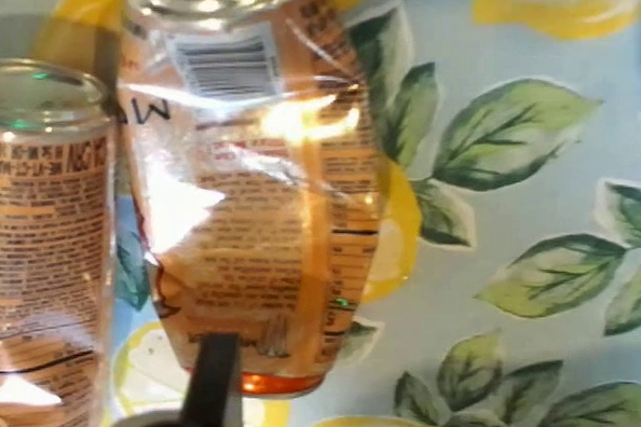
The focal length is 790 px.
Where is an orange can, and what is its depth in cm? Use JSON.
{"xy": [251, 190], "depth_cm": 25.3}
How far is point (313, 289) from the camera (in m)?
0.270
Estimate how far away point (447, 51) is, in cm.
26.6
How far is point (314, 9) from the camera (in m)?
0.223
